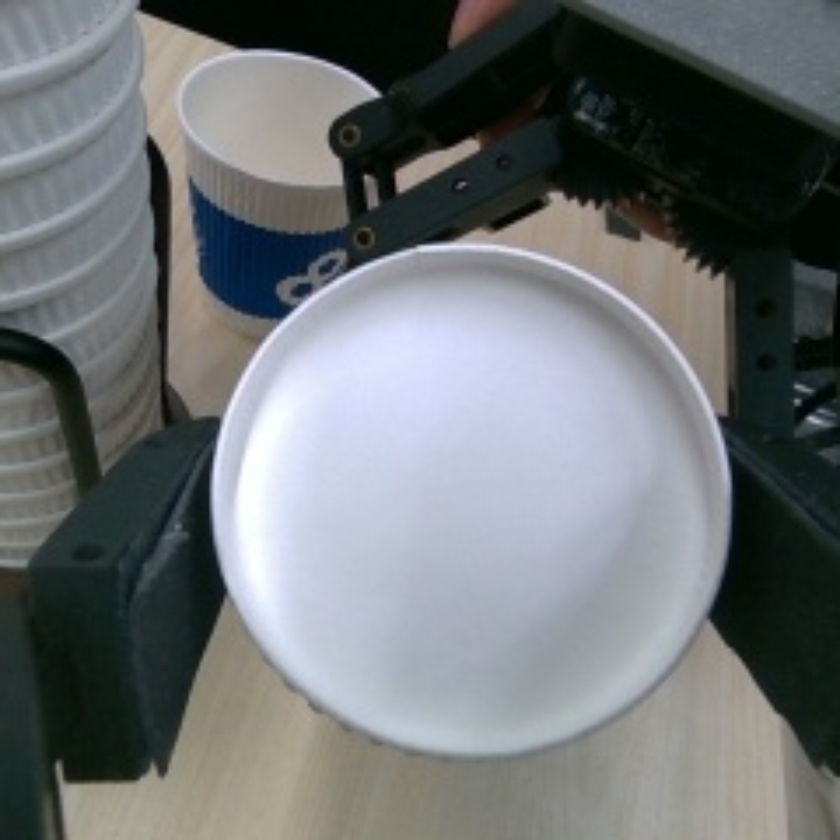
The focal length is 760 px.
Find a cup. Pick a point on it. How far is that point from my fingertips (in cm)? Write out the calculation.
Where the fingertips would meet: at (455, 463), depth: about 11.2 cm
Cup: at (264, 99), depth: about 29.5 cm
Ahead = object depth - fingertip depth = 29.5 - 11.2 = 18.3 cm
Right of the fingertips: about -5.7 cm
Down from the fingertips: about -13.1 cm
Straight-line distance = sqrt(ahead^2 + right^2 + down^2) = sqrt(18.3^2 + (-5.7)^2 + (-13.1)^2) = 23.2 cm
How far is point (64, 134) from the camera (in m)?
0.125
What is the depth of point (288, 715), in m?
0.239
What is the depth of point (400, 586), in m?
0.079
